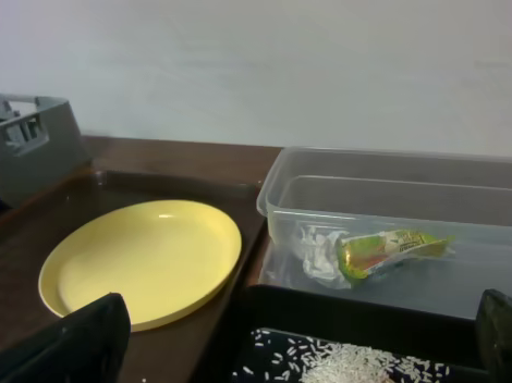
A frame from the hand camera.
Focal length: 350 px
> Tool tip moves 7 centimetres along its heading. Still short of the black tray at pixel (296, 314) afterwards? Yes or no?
yes
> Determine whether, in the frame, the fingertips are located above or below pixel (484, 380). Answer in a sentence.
The fingertips appear above pixel (484, 380) in the frame.
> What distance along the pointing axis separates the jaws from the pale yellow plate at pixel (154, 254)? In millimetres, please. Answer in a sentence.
Moving straight along its axis, the tool tip reaches the level of the pale yellow plate at pixel (154, 254) after 235 millimetres.
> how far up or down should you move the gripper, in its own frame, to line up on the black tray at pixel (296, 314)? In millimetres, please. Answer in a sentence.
For the arm to point straight at the black tray at pixel (296, 314), its up/down shift in the end effector's frame is 130 millimetres down.
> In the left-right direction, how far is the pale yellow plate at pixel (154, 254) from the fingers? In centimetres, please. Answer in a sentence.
To line the gripper up with the pale yellow plate at pixel (154, 254), it needs to move 15 centimetres left.
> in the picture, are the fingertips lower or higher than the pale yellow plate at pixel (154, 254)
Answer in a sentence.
In the picture, the fingertips appear lower than the pale yellow plate at pixel (154, 254).
